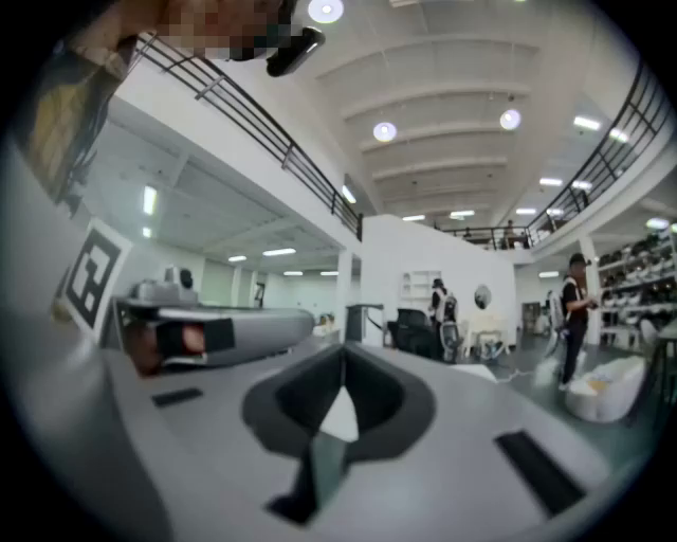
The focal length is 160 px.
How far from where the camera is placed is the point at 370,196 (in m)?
5.69

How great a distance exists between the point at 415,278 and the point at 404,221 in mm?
1611

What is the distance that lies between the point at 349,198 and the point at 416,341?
5559 mm

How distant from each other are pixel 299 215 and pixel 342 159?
289.4 cm

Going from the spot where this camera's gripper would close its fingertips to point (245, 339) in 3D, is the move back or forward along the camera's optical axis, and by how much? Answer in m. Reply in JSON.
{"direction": "back", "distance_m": 0.029}

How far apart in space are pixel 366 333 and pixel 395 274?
1742 millimetres

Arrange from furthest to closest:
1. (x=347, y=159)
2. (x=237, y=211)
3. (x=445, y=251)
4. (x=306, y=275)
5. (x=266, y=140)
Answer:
(x=306, y=275)
(x=347, y=159)
(x=445, y=251)
(x=237, y=211)
(x=266, y=140)

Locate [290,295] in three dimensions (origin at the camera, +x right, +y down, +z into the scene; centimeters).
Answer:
(-240.9, 134.4, 678.8)

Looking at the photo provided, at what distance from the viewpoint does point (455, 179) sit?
16.545 ft

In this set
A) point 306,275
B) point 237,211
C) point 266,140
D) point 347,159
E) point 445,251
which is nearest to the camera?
point 266,140

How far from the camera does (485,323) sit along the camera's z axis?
2576 mm

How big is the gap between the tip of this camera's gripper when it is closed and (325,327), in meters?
3.33

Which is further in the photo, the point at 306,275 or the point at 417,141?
the point at 306,275

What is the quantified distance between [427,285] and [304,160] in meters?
3.78

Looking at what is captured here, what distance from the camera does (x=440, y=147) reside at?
4.11 meters

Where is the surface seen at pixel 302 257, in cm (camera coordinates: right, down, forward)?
(-136.7, -25.7, 500.0)

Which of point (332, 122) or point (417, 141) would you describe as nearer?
point (332, 122)

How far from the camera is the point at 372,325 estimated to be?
276.2 centimetres

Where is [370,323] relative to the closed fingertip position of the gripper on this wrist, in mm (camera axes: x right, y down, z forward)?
(483, 993, 2653)

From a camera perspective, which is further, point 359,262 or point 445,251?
point 359,262

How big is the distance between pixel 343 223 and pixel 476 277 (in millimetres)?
3511

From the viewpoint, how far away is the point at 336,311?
11.164 feet

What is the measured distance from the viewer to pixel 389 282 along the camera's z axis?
3.84m

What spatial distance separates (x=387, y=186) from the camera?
629.8 centimetres

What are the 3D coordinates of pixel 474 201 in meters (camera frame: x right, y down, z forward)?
(5.945, -2.933, 5.782)

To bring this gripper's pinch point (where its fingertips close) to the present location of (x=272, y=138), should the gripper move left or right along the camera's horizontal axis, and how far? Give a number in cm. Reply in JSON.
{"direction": "left", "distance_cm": 112.2}

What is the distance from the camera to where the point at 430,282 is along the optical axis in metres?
3.42
